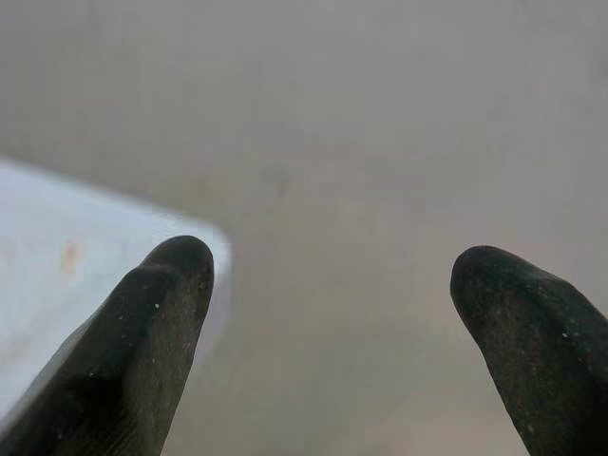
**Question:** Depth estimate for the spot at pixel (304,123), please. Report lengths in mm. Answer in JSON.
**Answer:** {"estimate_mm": 295}

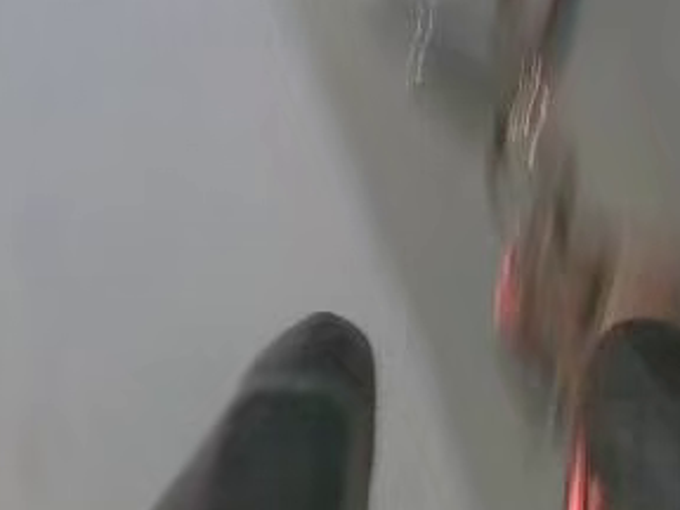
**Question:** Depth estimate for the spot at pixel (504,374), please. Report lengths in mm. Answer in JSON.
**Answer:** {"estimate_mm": 149}

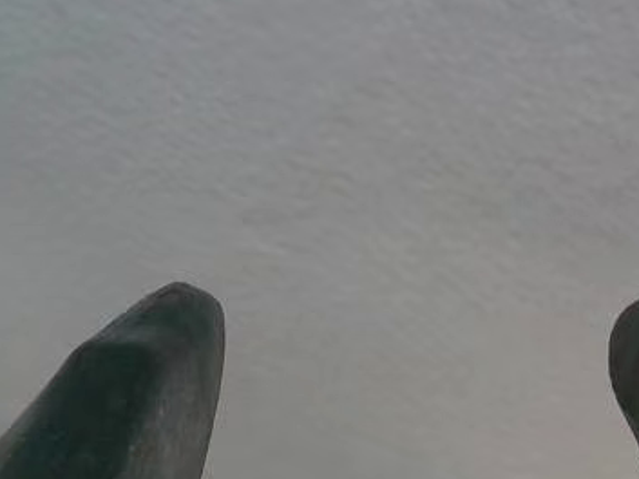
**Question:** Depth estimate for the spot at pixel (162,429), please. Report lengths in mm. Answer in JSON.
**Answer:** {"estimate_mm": 71}

